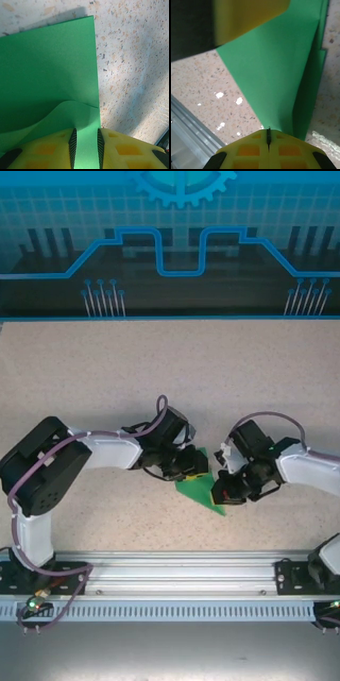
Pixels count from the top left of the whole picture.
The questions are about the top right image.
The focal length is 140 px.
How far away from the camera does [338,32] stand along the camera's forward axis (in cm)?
6.1

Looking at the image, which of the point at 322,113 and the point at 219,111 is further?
the point at 219,111

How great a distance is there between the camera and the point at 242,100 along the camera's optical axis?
0.429ft

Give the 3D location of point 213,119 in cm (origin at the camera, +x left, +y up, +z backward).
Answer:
(5.6, -4.7, -19.0)

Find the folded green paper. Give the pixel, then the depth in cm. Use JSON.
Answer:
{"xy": [284, 70], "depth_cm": 8.6}

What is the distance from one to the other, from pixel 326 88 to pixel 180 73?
7.82 inches

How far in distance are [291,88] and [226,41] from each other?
0.058 meters

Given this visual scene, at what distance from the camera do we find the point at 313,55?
72mm

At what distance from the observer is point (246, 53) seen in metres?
0.103

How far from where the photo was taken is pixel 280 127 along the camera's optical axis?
0.105 m

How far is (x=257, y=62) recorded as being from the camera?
99mm

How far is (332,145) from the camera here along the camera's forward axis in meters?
0.084

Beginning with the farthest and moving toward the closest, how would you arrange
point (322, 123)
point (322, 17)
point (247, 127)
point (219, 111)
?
point (219, 111)
point (247, 127)
point (322, 123)
point (322, 17)

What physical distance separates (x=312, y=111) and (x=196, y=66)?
0.139m

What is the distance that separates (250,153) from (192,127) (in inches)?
9.17

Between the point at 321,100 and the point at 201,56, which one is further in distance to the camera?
the point at 201,56

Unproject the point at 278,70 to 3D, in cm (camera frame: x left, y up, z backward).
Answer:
(-1.5, 0.9, -8.9)

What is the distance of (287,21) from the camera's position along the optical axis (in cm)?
7.4
